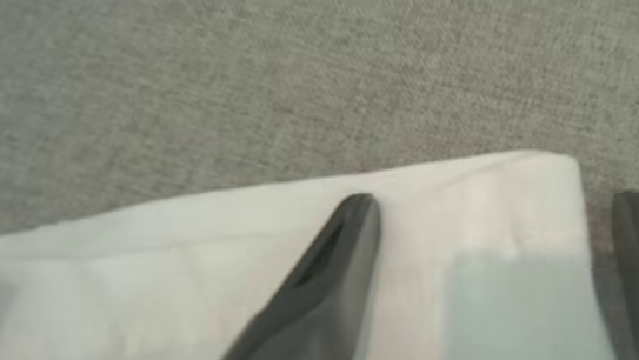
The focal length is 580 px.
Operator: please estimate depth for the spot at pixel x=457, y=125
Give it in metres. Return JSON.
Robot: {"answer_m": 0.103}
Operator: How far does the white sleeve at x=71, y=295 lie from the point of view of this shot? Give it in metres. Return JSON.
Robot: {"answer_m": 0.103}
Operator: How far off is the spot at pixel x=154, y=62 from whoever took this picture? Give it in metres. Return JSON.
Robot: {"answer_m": 0.120}
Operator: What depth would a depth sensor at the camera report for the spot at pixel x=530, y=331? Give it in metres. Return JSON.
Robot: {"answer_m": 0.089}
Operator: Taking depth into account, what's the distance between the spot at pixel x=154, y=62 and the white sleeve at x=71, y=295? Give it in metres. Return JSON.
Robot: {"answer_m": 0.044}
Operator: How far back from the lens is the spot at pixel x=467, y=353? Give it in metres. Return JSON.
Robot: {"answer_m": 0.090}
